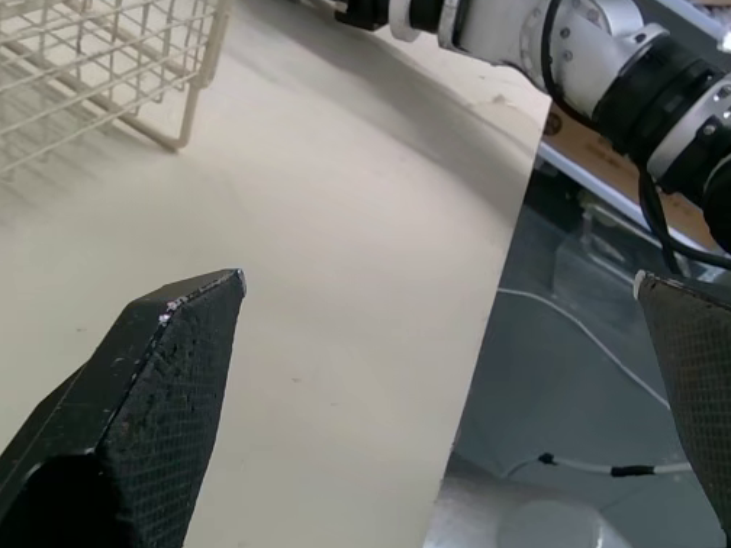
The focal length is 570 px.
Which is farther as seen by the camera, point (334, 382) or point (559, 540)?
point (559, 540)

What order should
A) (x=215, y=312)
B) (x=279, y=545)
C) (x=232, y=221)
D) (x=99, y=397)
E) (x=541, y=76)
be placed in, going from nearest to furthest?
(x=99, y=397) < (x=215, y=312) < (x=279, y=545) < (x=232, y=221) < (x=541, y=76)

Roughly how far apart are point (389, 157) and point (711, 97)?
169mm

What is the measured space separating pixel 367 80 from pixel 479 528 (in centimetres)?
28.6

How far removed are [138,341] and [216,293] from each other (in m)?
0.019

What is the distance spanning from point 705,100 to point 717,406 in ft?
0.856

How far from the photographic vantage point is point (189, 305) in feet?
0.257

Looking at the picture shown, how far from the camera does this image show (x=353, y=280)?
0.243 metres

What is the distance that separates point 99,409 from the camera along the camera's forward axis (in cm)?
6.2

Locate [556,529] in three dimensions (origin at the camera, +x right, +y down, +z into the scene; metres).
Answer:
(0.112, 0.150, 0.335)

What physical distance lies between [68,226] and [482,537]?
0.936ft

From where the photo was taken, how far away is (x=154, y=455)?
0.069 metres

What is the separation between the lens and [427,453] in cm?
20.5

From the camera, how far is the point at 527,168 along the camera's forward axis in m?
0.368

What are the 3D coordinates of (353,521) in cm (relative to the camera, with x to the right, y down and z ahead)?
(-0.3, 7.6, 17.8)

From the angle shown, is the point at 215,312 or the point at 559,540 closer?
the point at 215,312

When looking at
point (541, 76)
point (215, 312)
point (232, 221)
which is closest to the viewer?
point (215, 312)

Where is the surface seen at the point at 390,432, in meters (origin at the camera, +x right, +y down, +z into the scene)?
(0.009, 0.056, 0.203)

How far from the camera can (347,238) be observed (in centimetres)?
25.8

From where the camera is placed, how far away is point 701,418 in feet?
0.268

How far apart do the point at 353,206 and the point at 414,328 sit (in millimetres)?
70

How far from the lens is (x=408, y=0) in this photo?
0.337 metres

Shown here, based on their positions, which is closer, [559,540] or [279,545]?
[279,545]
